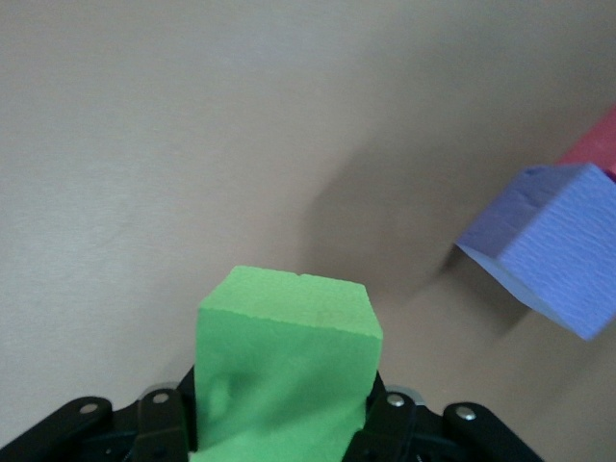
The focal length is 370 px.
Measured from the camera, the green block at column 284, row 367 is 0.119 m away.
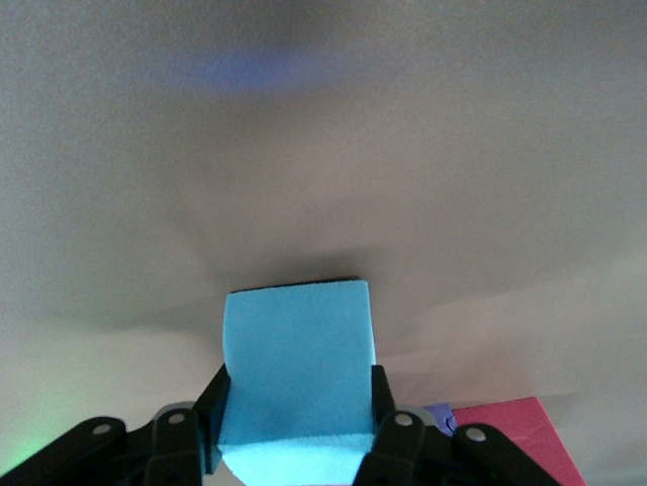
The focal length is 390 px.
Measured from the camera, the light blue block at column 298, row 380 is 0.134 m away.
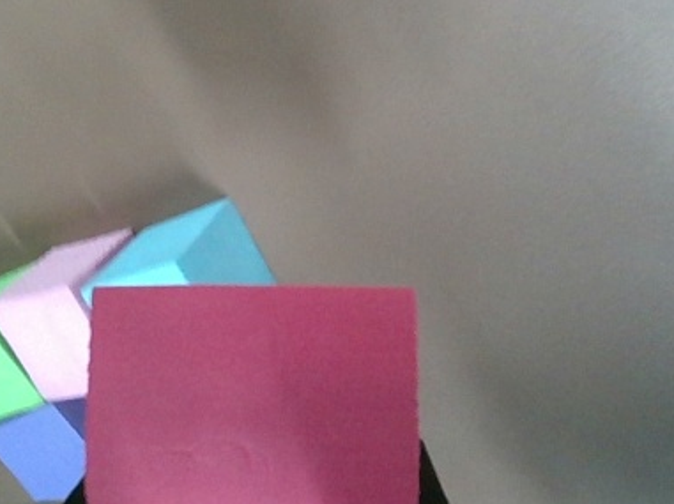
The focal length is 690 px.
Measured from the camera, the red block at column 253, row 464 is 0.121 m away.
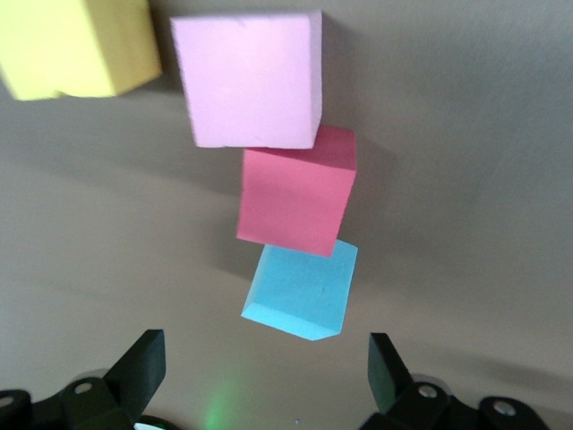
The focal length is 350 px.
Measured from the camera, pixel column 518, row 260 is 0.266 m away.
